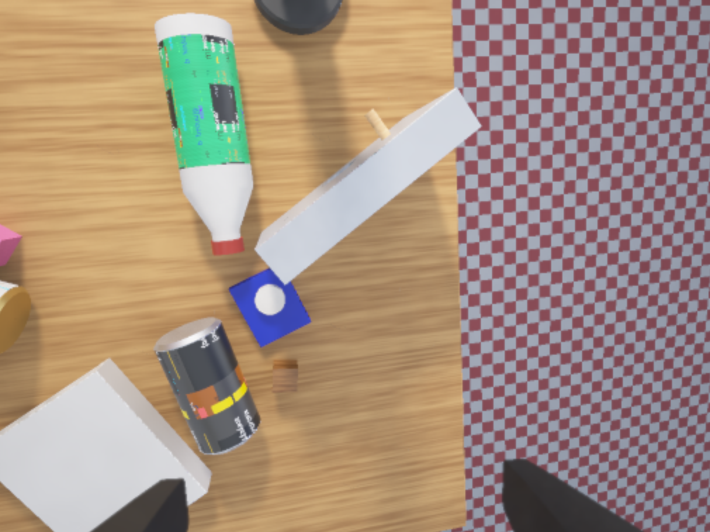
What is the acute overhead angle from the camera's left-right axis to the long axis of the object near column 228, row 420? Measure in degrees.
72
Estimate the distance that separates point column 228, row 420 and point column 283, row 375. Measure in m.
0.070
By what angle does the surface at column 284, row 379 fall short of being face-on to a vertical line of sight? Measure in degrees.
0
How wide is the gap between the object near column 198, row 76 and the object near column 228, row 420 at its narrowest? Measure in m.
0.066
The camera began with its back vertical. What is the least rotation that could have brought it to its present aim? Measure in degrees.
76
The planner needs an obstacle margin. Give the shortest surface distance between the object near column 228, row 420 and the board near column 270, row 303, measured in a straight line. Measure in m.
0.022
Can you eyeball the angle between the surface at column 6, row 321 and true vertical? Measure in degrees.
0
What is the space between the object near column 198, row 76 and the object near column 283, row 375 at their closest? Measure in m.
0.129
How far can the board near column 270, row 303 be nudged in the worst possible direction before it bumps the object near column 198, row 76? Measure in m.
0.033
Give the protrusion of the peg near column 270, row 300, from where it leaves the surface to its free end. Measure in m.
0.010
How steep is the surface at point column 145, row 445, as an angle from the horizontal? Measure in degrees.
0
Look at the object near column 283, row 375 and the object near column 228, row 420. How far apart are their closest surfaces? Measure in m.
0.021
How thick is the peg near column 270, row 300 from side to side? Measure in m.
0.030
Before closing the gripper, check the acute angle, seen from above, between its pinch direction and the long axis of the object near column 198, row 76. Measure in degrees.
86
